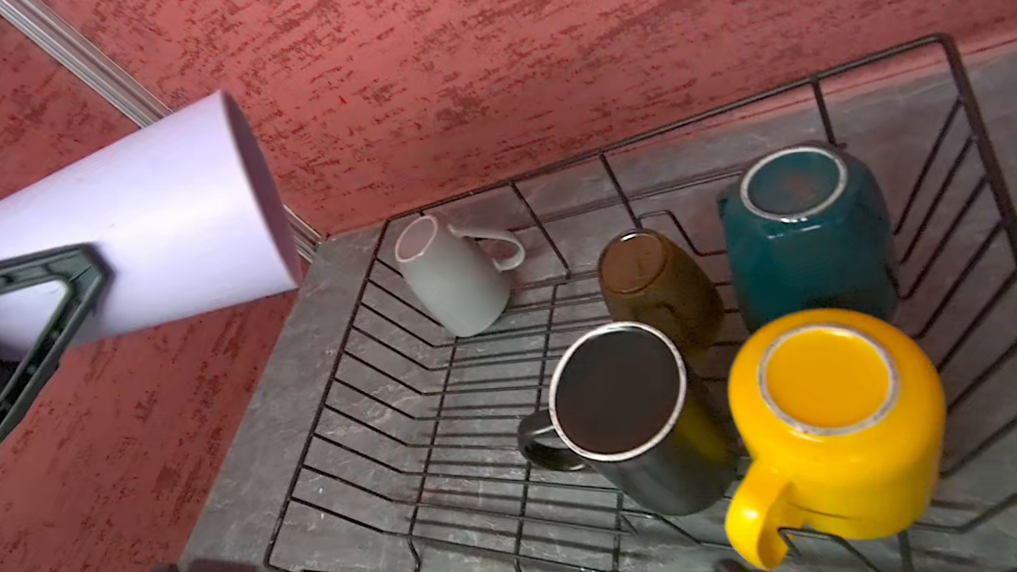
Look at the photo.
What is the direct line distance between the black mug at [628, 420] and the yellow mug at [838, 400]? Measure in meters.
~0.093 m

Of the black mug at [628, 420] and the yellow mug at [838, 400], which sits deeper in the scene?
the black mug

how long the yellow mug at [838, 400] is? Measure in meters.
~0.103 m

